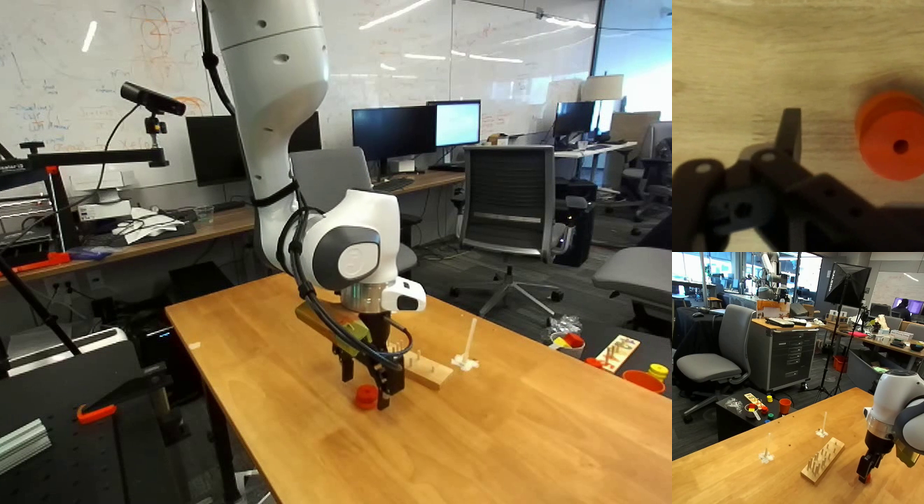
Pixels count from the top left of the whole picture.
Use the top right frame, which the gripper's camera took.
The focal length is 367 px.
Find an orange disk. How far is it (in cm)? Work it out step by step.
Location: (900, 163)
Opposite edges: (870, 97), (921, 175)
Apparent span = √((921 - 870)² + (175 - 97)²) = 93 px
True span ≈ 4.2 cm
Distance = focal length × true span / apparent span = 367 × 4.2 / 93 = 16.6 cm
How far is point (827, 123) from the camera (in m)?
0.183
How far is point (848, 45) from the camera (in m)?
0.172
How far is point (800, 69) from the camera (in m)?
0.175
